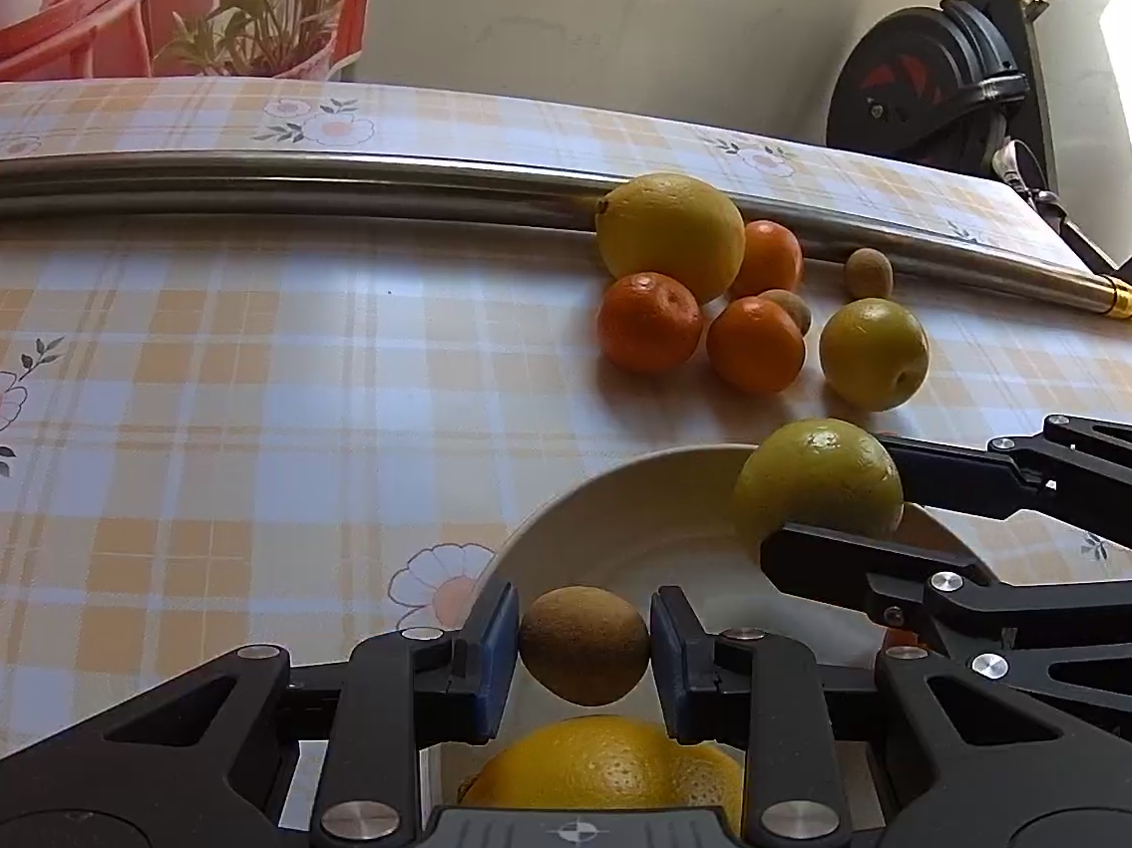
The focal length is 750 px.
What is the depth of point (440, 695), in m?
0.10
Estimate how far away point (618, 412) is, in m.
0.27
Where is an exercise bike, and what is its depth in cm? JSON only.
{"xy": [940, 86], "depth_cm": 107.4}
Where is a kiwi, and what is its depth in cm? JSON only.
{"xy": [579, 639], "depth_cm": 12.8}
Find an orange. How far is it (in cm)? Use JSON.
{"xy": [651, 324], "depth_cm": 26.2}
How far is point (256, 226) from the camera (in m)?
0.28
